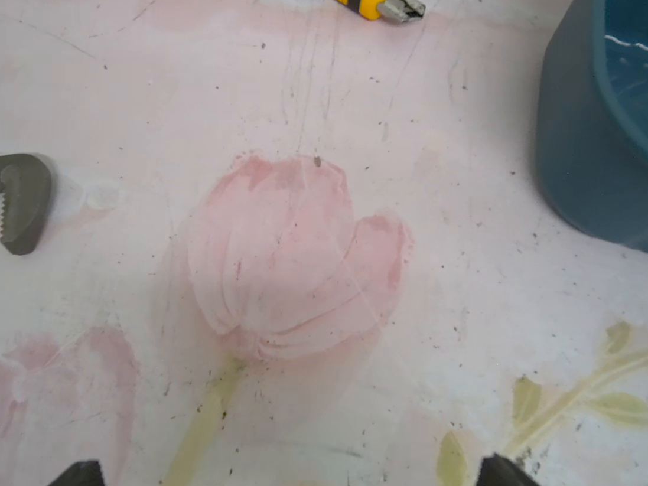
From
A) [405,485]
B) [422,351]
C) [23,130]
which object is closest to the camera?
[405,485]

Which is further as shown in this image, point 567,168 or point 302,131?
point 302,131

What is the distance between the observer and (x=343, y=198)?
8.40 inches

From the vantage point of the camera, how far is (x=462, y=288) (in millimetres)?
201

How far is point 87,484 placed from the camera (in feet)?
0.27

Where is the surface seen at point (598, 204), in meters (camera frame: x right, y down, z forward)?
(0.123, -0.016, 0.194)

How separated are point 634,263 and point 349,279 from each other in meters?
0.15

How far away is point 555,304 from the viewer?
8.00 inches

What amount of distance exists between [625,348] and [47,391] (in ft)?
0.87

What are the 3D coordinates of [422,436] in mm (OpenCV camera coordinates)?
(41, 78, 173)

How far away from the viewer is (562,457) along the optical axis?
0.578 feet

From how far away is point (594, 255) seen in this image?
0.706ft

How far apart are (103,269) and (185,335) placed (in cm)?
5.2

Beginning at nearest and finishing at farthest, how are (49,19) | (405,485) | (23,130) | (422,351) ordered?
(405,485)
(422,351)
(23,130)
(49,19)

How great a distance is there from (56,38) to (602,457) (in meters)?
0.35

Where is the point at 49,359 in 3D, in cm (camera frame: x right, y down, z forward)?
(-12.4, 4.9, 16.7)

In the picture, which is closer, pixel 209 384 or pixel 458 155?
pixel 209 384

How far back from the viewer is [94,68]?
0.23 meters

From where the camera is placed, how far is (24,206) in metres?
0.18

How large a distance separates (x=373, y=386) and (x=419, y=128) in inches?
5.41

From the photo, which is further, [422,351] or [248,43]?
[248,43]

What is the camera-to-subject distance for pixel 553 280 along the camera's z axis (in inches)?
8.18

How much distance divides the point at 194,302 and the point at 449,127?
6.61 inches
